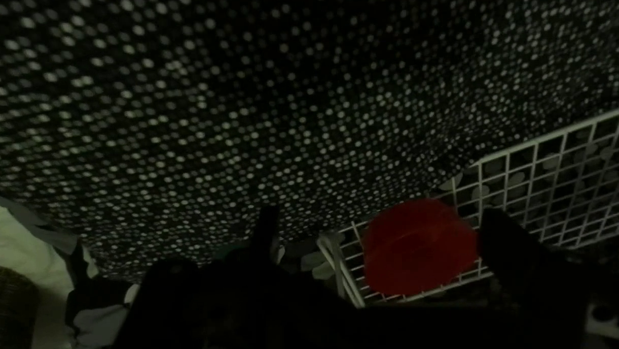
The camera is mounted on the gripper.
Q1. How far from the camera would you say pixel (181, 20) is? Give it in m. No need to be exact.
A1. It's roughly 0.18 m from the lens.

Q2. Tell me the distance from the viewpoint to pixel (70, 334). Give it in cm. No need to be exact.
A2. Roughly 57 cm.

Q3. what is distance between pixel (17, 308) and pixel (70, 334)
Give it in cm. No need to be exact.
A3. They're about 8 cm apart.

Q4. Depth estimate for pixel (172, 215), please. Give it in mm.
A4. Close to 267 mm.

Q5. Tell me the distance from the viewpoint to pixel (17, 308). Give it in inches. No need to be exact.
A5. It's about 22 in away.

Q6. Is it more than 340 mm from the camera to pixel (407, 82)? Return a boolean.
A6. false

